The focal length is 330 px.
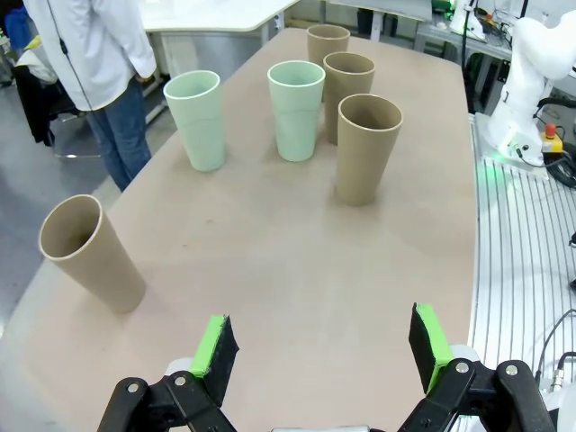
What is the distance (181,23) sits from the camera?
44.23 inches

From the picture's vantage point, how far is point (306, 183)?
21.55 inches

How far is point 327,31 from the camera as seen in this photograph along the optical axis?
1.992 feet

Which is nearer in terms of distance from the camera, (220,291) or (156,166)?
(220,291)

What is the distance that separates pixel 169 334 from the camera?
0.389m

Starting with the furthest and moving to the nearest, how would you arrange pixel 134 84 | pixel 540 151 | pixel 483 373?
pixel 134 84, pixel 540 151, pixel 483 373

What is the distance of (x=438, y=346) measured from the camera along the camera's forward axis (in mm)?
97

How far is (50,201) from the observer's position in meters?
1.735

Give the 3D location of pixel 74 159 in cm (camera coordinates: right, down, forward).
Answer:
(-153.8, -44.2, 196.6)

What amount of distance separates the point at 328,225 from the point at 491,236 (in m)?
0.430

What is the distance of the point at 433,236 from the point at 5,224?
2.439 m

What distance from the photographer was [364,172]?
451mm

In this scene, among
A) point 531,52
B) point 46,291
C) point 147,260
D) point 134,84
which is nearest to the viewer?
point 147,260

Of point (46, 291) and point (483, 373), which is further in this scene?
point (46, 291)

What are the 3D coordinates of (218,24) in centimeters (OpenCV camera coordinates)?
(-27.1, -75.7, 108.2)

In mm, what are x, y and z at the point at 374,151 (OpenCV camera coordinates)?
(113, -92, 413)

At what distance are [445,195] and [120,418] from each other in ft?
1.881

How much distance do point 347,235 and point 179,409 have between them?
419mm

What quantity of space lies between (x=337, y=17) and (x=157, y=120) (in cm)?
221.8

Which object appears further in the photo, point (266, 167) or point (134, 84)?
point (134, 84)

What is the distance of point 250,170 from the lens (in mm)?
566

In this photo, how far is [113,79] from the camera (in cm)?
95.6

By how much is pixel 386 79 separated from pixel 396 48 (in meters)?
0.249
